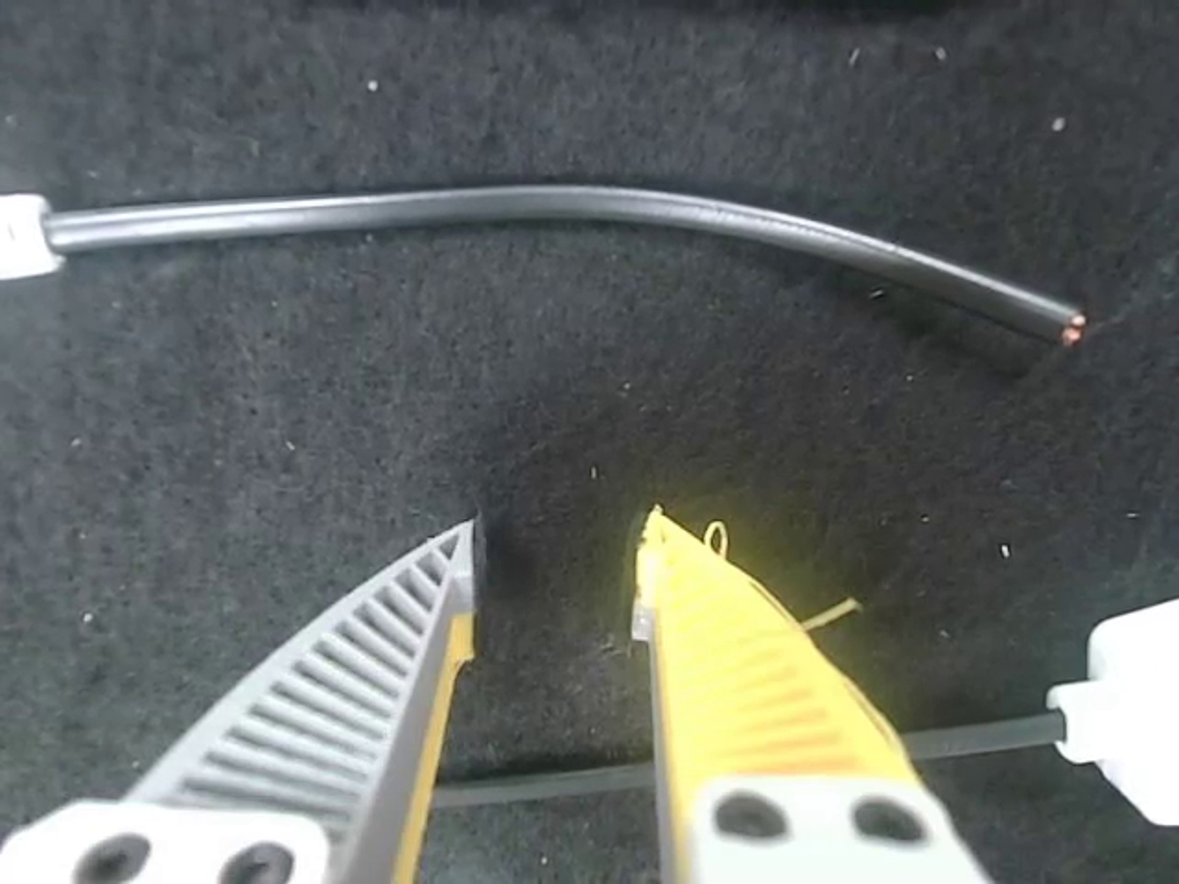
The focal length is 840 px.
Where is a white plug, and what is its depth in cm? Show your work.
Position in the image: (30, 207)
Edges: (32, 194), (32, 275)
Size in pixels = 275 - 194 = 81 px
True size: about 1.0 cm
Depth = focal length * true size / size in pixels = 840 * 1.0 / 81 = 10.4 cm
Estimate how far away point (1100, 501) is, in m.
0.128
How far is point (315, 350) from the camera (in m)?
0.117
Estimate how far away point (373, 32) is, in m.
0.107
